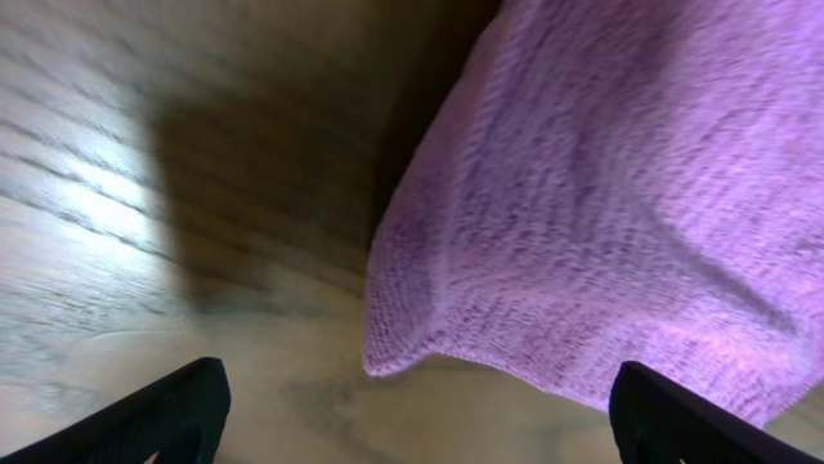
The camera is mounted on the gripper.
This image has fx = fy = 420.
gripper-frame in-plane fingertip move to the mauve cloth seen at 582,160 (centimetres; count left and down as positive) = -5.3, -3.5
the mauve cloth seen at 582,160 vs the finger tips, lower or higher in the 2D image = higher
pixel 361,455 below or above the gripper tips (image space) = below
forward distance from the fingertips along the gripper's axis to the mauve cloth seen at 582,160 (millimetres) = 57
